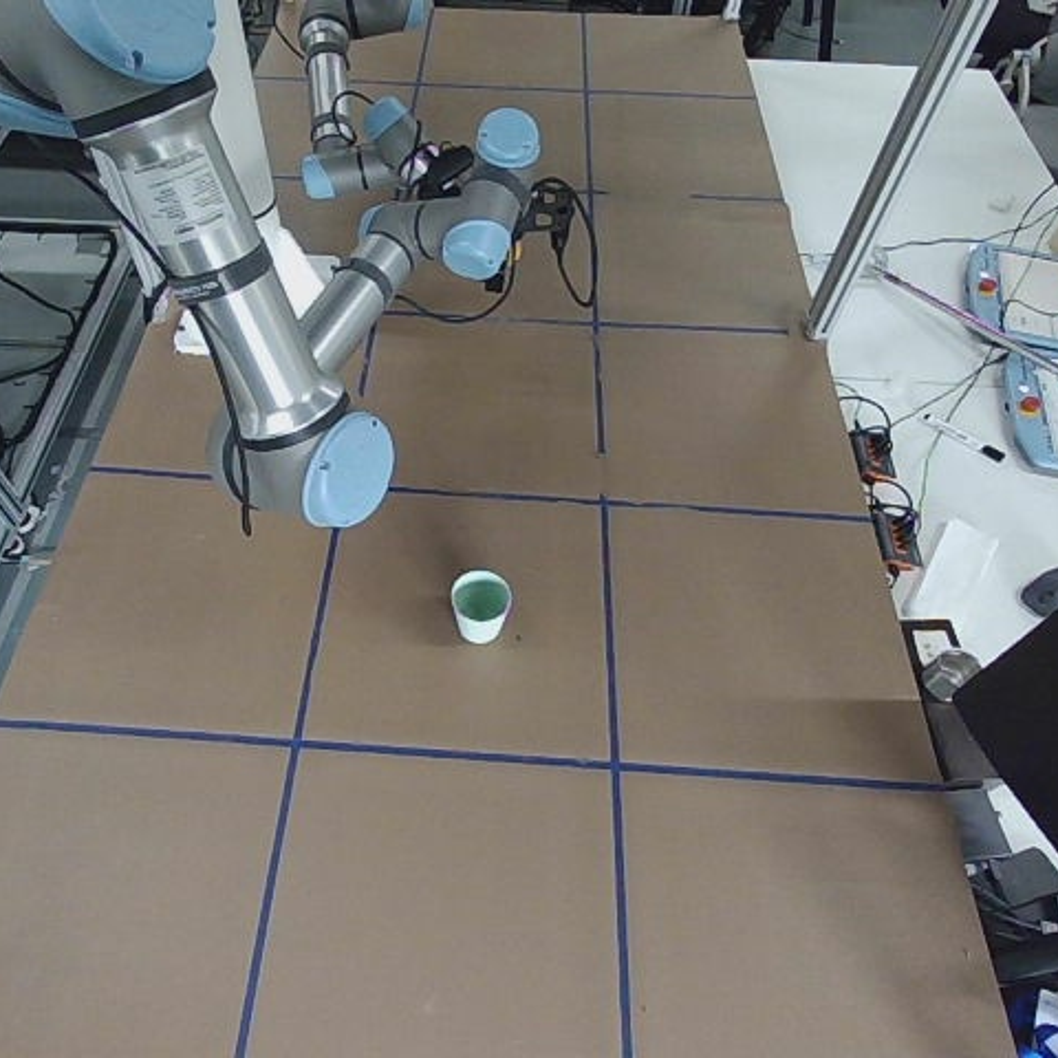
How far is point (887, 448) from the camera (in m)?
1.377
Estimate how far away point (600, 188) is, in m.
1.715
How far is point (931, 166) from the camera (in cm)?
193.5
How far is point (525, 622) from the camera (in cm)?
112.2
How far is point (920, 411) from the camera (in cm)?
147.4
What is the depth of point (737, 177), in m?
1.727
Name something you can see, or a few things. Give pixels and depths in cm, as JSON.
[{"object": "black computer mouse", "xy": [1052, 587], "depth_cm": 122.3}, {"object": "aluminium frame post", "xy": [959, 38], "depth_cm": 101.4}]
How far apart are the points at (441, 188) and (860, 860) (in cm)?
109.4
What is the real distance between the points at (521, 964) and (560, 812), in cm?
17.0
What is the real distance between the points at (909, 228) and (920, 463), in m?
0.708
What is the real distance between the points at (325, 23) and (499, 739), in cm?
132.6
